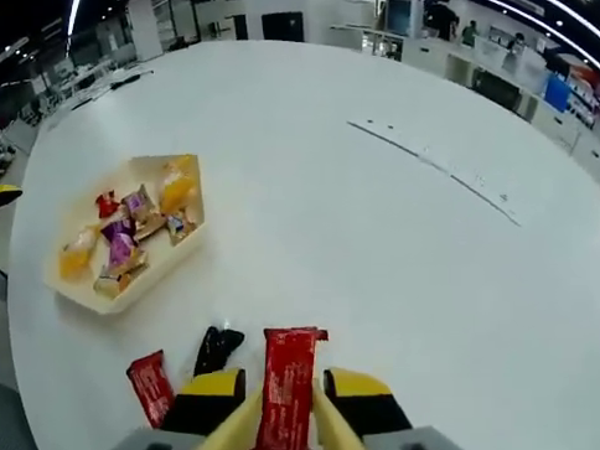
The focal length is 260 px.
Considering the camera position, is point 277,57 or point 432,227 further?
point 277,57

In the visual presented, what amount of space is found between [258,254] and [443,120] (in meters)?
0.438

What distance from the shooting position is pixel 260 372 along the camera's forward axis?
0.157 metres

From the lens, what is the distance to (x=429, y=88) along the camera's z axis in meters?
0.566

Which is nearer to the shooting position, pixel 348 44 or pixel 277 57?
pixel 277 57

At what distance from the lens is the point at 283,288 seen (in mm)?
202

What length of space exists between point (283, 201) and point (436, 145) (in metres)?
0.266

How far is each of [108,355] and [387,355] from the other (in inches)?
8.95

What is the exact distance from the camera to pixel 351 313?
187 millimetres

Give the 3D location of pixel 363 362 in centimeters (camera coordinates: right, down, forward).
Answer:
(4.6, 9.5, 16.1)

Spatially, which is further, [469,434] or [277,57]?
[277,57]

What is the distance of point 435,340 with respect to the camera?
0.551ft

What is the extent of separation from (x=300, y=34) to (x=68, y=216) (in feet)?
9.173

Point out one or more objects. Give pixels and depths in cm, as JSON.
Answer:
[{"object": "small black wrapped sweet", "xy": [218, 348], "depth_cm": 15.9}, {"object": "red wrapped snack bar", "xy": [288, 399], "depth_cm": 10.5}, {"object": "smaller red packet", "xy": [151, 387], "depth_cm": 13.2}, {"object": "white counter", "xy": [391, 229], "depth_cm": 24.1}, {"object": "cream hexagonal tray", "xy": [99, 298], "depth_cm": 18.2}]

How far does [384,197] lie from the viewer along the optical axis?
27.1 cm

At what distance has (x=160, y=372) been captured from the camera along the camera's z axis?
0.468 feet

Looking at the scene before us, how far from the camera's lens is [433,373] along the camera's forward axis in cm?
15.0

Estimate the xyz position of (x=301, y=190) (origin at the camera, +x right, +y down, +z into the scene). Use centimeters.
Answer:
(0.2, -3.7, 27.9)
